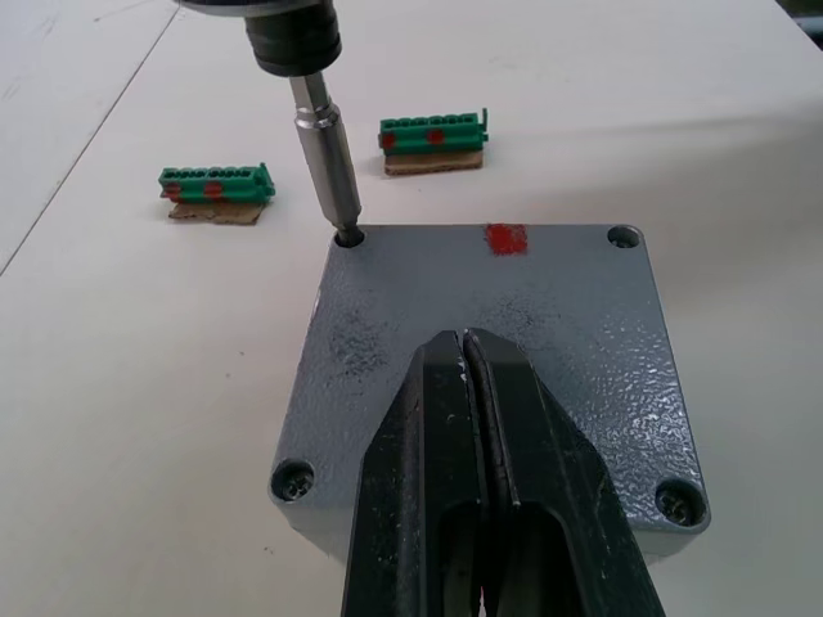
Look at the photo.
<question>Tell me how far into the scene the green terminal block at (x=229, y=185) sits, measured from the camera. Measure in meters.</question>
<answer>roughly 0.202 m</answer>
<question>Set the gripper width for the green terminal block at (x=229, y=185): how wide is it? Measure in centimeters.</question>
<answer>roughly 1.4 cm</answer>
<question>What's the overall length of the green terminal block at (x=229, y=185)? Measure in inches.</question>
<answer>roughly 1.8 in</answer>
